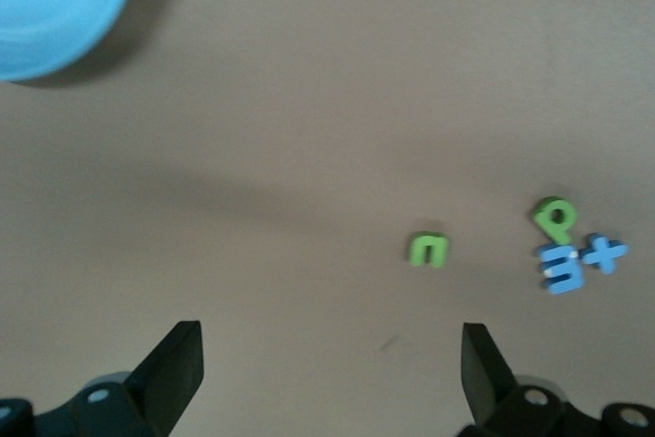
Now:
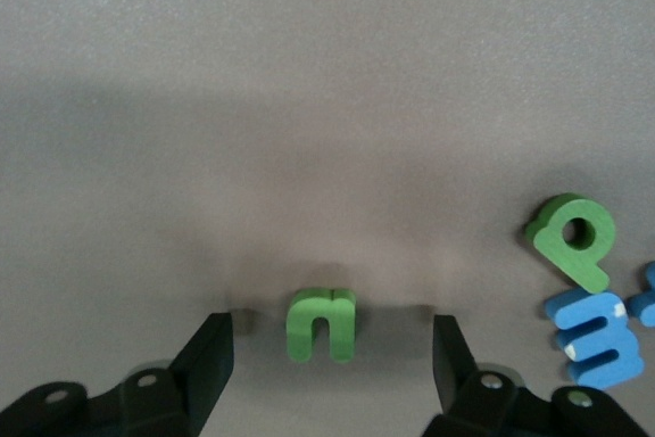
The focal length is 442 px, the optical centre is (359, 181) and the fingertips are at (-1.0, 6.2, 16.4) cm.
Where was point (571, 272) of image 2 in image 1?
[551, 235]
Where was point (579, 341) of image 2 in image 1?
[552, 268]
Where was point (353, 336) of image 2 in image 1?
[446, 256]
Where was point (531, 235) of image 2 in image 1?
[533, 215]
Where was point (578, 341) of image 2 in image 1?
[551, 268]
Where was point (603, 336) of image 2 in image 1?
[564, 266]
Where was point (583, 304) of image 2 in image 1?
[556, 250]
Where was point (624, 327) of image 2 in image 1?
[576, 263]
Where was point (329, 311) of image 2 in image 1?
[433, 241]
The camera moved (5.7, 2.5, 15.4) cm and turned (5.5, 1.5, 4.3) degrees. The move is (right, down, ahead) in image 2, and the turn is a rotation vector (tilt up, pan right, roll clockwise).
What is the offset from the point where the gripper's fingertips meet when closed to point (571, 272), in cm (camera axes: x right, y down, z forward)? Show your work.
In image 1: (551, 235)
Lens distortion: small, but the shift is too small to rely on once the turn is undone
Estimated depth ≈ 14.6 cm
Right of the camera = (x − centre x) × depth ÷ focal length = (571 − 359) × 14.6 ÷ 442 = 7.0 cm
Down from the camera = (y − centre y) × depth ÷ focal length = (272 − 181) × 14.6 ÷ 442 = 3.0 cm
Offset = (right, down, depth) − fingertips = (7.0, 3.0, 14.6) − (-1.0, 6.2, 16.4) = (8.0, -3.2, -1.8) cm
Would closing now pinch that exact spot? no
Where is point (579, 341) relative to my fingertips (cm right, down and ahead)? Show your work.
In image 1: (552, 268)
Lens distortion: small
Without the rotation = (552, 268) rotated by (-5.5, -1.5, -4.3) degrees = (550, 297)
Disparity in y = 297 − 341 = -44 px
Pixels from centre = 297 − 181 = 116 px
Depth = (focal length × move down − pixels from centre × move ahead) ÷ disparity = (442 × 2.5 − 116 × 15.4) ÷ (-44) = (1105 − 1786.4) ÷ (-44) = -681.4 ÷ (-44) = 15.5 cm
Right of the camera = (x − centre x) × depth ÷ focal length = (579 − 359) × 15.5 ÷ 442 = 7.7 cm
Down from the camera = (y − centre y) × depth ÷ focal length = (341 − 181) × 15.5 ÷ 442 = 5.6 cm
Offset = (right, down, depth) − fingertips = (7.7, 5.6, 15.5) − (-1.0, 6.2, 16.4) = (8.7, -0.6, -0.9) cm
Would closing now pinch that exact spot? no
